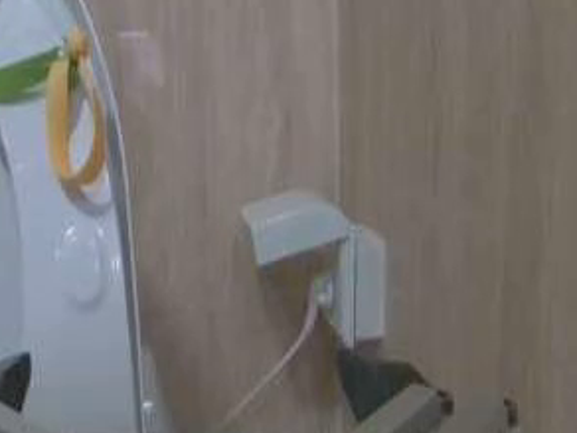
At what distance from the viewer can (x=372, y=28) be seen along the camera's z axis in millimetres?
773

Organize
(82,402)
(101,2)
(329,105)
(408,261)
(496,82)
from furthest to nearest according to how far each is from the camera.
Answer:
(329,105) > (101,2) > (408,261) > (496,82) > (82,402)

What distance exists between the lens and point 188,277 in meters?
0.863

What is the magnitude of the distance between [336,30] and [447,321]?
37.8 cm

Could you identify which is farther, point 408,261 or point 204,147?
point 204,147

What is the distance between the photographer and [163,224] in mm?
848

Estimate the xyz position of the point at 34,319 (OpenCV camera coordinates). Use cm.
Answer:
(-19.8, 6.1, 47.2)

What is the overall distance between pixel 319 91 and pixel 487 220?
0.376 metres

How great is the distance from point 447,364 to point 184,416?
0.394 meters

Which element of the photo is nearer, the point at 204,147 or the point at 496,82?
the point at 496,82

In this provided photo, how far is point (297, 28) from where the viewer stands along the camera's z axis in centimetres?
87.4

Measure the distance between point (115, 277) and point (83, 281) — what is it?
25 mm

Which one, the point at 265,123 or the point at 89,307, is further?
the point at 265,123

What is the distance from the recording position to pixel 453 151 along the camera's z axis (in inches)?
23.64

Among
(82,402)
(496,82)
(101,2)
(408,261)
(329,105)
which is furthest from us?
(329,105)

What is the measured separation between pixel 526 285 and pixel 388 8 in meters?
0.306

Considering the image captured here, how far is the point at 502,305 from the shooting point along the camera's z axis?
1.758ft

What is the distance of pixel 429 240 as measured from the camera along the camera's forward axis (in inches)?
25.60

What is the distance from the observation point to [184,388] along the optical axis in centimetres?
87.2

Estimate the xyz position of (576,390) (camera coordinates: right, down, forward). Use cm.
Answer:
(18.3, 8.4, 46.0)

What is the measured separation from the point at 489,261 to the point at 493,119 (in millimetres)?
86

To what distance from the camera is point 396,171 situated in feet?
2.361

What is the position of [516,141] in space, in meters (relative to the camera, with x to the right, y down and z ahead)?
(0.166, -0.043, 0.513)
